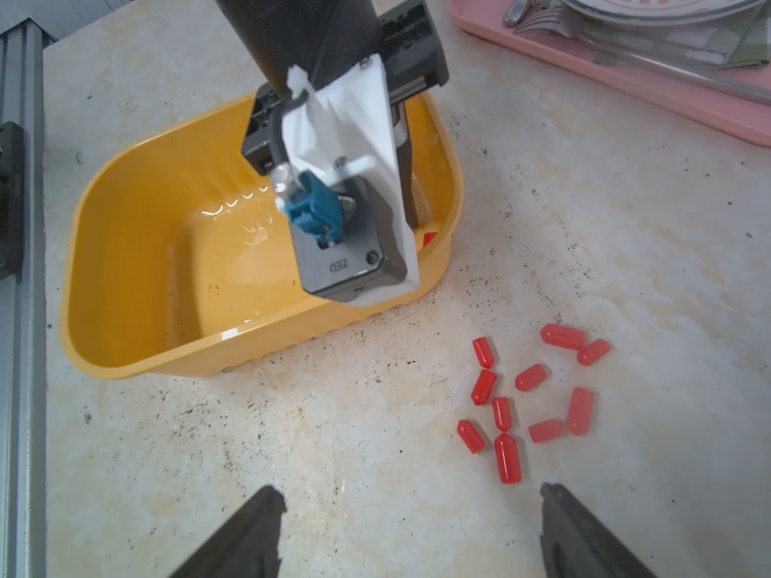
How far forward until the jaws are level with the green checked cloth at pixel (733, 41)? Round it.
22 cm from the fingertips.
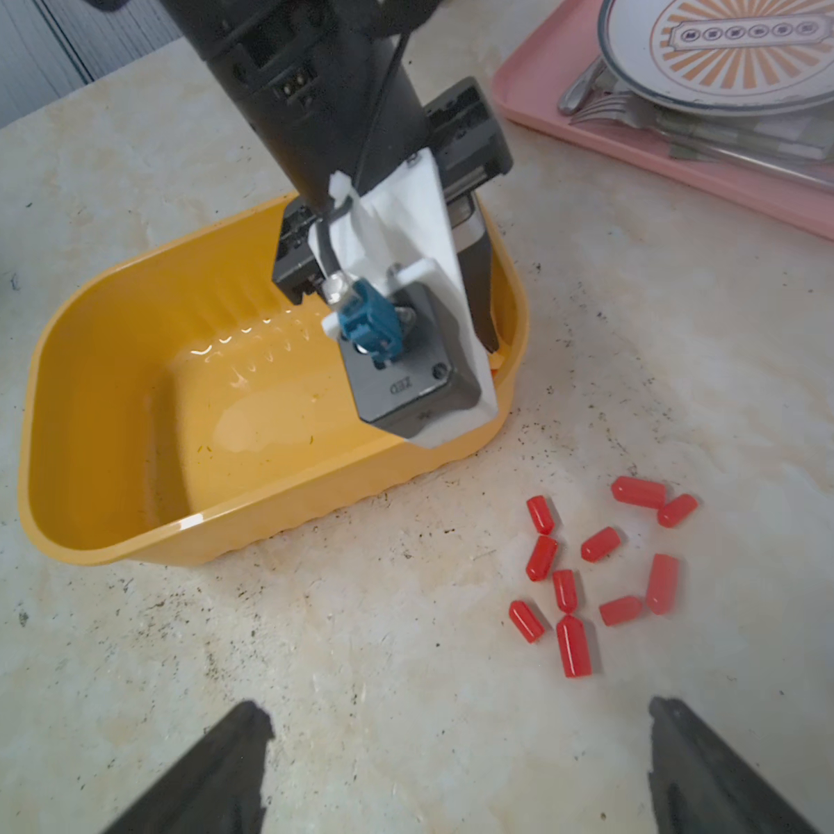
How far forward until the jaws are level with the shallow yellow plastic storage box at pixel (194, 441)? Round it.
19 cm from the fingertips.
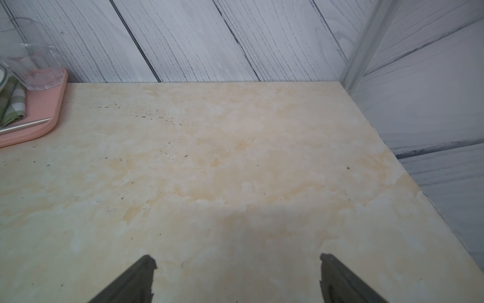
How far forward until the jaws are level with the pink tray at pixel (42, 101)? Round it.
24 cm from the fingertips.
